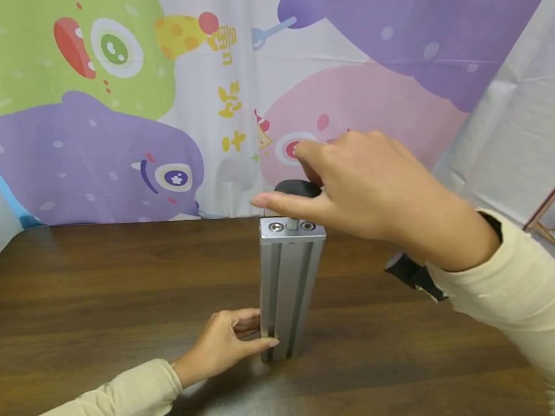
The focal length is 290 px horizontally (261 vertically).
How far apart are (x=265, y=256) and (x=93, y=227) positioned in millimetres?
590

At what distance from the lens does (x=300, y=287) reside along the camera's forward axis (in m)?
0.32

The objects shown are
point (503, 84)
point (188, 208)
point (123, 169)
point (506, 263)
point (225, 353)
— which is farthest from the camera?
point (188, 208)

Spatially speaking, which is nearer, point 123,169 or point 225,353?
point 225,353

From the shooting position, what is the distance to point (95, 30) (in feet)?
1.35

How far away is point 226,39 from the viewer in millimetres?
451

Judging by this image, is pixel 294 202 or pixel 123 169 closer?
pixel 294 202

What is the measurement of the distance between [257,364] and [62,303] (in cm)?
36.4

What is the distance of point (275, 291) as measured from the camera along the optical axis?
322mm

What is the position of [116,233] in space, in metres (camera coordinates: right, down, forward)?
(-0.371, 0.064, 0.674)

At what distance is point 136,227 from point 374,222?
64.5 centimetres

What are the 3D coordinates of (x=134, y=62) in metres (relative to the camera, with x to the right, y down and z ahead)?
(-0.210, -0.237, 0.431)

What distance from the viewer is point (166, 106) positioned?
488 mm

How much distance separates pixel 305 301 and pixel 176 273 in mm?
339

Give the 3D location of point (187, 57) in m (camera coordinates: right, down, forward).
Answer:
(-0.140, -0.260, 0.454)

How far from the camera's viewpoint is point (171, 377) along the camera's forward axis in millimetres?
323

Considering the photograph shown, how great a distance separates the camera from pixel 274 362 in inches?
17.95

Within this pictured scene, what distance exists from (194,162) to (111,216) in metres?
0.27

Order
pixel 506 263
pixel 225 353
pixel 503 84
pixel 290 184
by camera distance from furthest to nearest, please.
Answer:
pixel 503 84, pixel 225 353, pixel 290 184, pixel 506 263

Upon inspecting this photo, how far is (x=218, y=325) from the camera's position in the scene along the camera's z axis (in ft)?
1.24

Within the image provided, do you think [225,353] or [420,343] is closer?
[225,353]

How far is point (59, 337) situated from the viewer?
468mm

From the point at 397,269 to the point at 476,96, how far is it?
0.47 m
